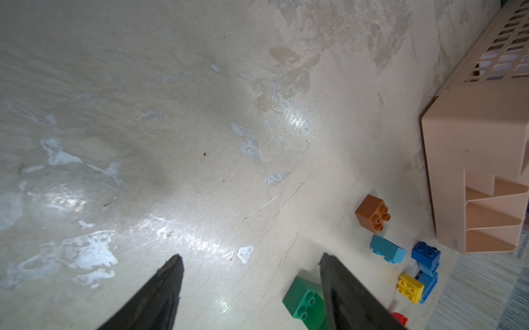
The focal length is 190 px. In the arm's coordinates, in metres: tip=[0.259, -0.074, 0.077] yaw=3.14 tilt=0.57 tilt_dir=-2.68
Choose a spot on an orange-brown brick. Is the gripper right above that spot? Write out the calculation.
Orange-brown brick: pixel (372, 215)
Spot straight below the gripper: (219, 214)
Gap right in the image: about 0.181 m
Gap up in the image: about -0.041 m
Image right, in the arm's axes = (cos(yaw), sin(yaw)) = (cos(3.14), sin(3.14)) = (-1.000, 0.002)
Image up, in the arm's axes = (-sin(yaw), cos(yaw)) = (-0.002, -1.000)
Move = gap right * image right + gap up * image up = 0.181 * (-1.000, 0.002) + (-0.041) * (-0.002, -1.000) = (-0.181, 0.041) m
Goal = tip + move = (0.259, -0.074) + (-0.181, 0.041) = (0.078, -0.033) m
Distance to move = sqrt((-0.181)^2 + 0.041^2) = 0.186 m
Lined up (within 0.02 m)? 0.186 >= 0.02, so no
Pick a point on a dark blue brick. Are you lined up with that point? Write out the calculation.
Dark blue brick: pixel (425, 253)
Spot straight below the gripper: (219, 214)
Gap right in the image: about 0.379 m
Gap up in the image: about -0.165 m
Image right, in the arm's axes = (cos(yaw), sin(yaw)) = (cos(3.14), sin(3.14)) = (-1.000, 0.002)
Image up, in the arm's axes = (-sin(yaw), cos(yaw)) = (-0.002, -1.000)
Move = gap right * image right + gap up * image up = 0.379 * (-1.000, 0.002) + (-0.165) * (-0.002, -1.000) = (-0.379, 0.166) m
Goal = tip + move = (0.259, -0.074) + (-0.379, 0.166) = (-0.120, 0.092) m
Distance to move = sqrt((-0.379)^2 + 0.166^2) = 0.414 m
Lined up (within 0.02 m)? 0.414 >= 0.02, so no
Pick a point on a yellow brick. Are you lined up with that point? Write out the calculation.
Yellow brick: pixel (409, 286)
Spot straight below the gripper: (219, 214)
Gap right in the image: about 0.341 m
Gap up in the image: about -0.217 m
Image right, in the arm's axes = (cos(yaw), sin(yaw)) = (cos(3.14), sin(3.14)) = (-1.000, 0.002)
Image up, in the arm's axes = (-sin(yaw), cos(yaw)) = (-0.002, -1.000)
Move = gap right * image right + gap up * image up = 0.341 * (-1.000, 0.002) + (-0.217) * (-0.002, -1.000) = (-0.341, 0.218) m
Goal = tip + move = (0.259, -0.074) + (-0.341, 0.218) = (-0.082, 0.144) m
Distance to move = sqrt((-0.341)^2 + 0.218^2) = 0.405 m
Lined up (within 0.02 m)? 0.405 >= 0.02, so no
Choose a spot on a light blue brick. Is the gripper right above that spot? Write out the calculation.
Light blue brick: pixel (387, 253)
Spot straight below the gripper: (219, 214)
Gap right in the image: about 0.224 m
Gap up in the image: about -0.104 m
Image right, in the arm's axes = (cos(yaw), sin(yaw)) = (cos(3.14), sin(3.14)) = (-1.000, 0.002)
Image up, in the arm's axes = (-sin(yaw), cos(yaw)) = (-0.002, -1.000)
Move = gap right * image right + gap up * image up = 0.224 * (-1.000, 0.002) + (-0.104) * (-0.002, -1.000) = (-0.224, 0.104) m
Goal = tip + move = (0.259, -0.074) + (-0.224, 0.104) = (0.035, 0.030) m
Distance to move = sqrt((-0.224)^2 + 0.104^2) = 0.247 m
Lined up (within 0.02 m)? 0.247 >= 0.02, so no
